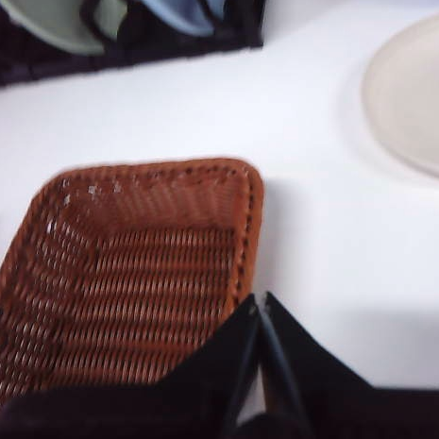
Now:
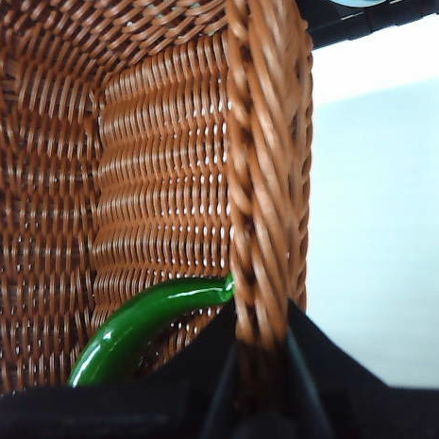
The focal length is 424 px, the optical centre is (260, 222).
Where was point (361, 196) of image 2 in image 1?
hidden
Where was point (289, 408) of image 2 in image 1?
on the gripper
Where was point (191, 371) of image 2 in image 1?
on the gripper
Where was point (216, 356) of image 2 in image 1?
on the gripper
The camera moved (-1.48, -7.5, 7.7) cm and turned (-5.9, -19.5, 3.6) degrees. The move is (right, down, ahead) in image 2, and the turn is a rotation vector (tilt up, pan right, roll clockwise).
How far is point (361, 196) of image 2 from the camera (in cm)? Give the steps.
Match in image 1: hidden, so can't triangulate
Depth ≈ 34.1 cm
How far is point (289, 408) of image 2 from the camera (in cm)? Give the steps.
Match in image 1: it moves with the camera, so can't triangulate
Depth ≈ 10.8 cm
